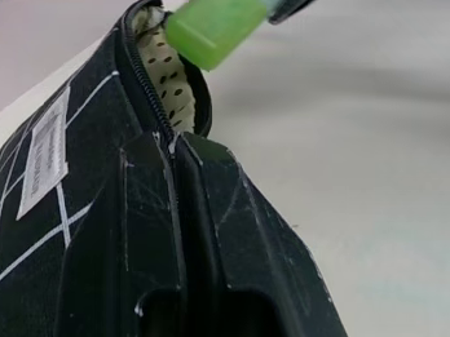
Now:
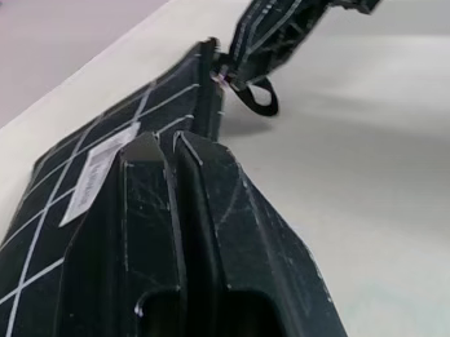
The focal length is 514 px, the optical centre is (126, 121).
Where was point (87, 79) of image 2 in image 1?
hidden
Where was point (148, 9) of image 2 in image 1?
out of view
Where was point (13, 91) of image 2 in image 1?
[37, 58]
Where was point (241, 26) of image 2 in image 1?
moved
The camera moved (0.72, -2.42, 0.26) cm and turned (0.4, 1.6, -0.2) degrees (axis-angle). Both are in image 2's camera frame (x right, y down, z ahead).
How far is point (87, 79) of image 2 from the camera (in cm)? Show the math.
In image 1: hidden, so can't triangulate
Estimated depth ≈ 39.8 cm
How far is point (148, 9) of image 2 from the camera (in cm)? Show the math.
In image 1: out of view, so can't triangulate
Estimated depth ≈ 51.4 cm
